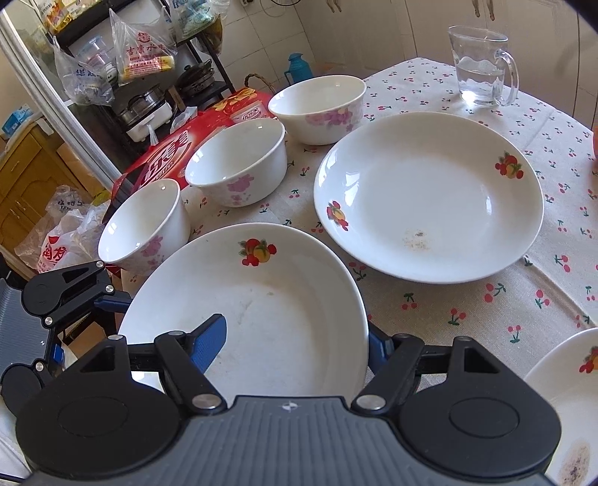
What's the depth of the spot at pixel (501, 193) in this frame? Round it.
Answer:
around 18 cm
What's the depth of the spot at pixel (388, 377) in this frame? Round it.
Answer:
around 7 cm
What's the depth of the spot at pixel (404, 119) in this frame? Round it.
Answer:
around 23 cm
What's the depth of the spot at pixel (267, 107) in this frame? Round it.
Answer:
around 48 cm
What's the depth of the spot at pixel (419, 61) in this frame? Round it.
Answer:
around 37 cm
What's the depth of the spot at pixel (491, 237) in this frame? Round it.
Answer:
around 17 cm
